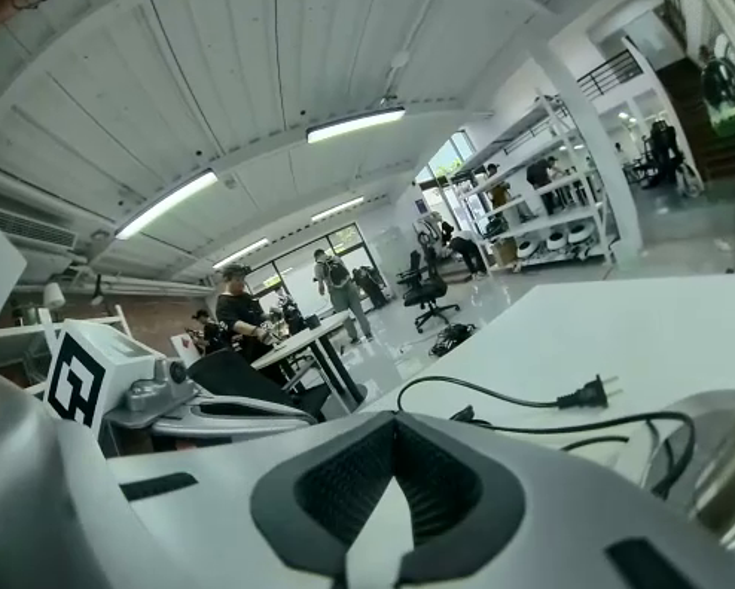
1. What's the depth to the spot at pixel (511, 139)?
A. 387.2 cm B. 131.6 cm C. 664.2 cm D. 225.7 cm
D
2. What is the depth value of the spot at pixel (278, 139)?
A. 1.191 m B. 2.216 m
B
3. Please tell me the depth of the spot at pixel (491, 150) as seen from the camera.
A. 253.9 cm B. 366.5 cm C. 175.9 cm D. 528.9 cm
A
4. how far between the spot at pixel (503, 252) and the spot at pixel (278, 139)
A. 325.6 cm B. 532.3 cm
A
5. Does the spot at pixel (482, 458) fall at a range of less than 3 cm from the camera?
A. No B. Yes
A
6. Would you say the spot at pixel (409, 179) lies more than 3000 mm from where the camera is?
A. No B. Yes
B
